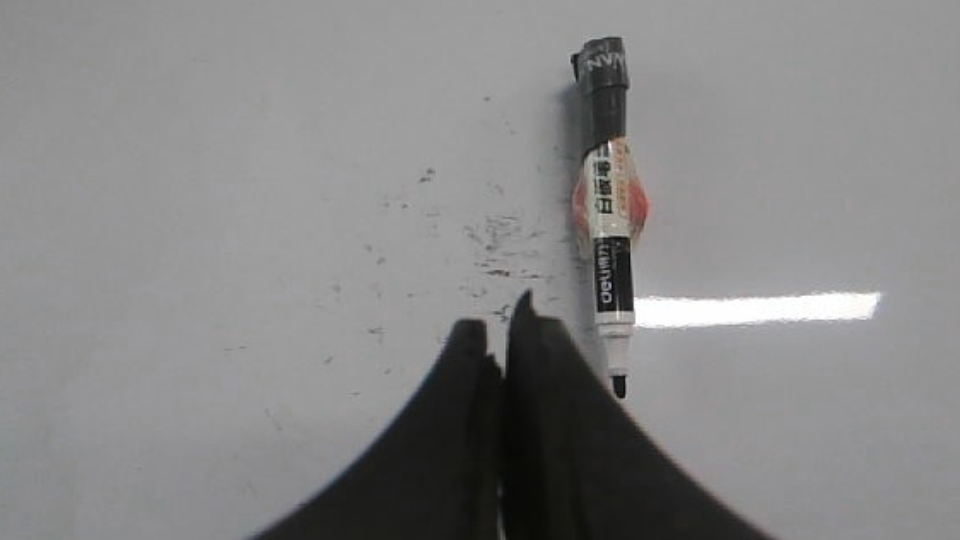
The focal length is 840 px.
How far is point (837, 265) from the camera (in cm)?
33.3
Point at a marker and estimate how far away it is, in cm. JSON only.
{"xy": [607, 200], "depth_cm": 31.5}
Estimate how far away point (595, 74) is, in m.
0.324
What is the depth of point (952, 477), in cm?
31.6
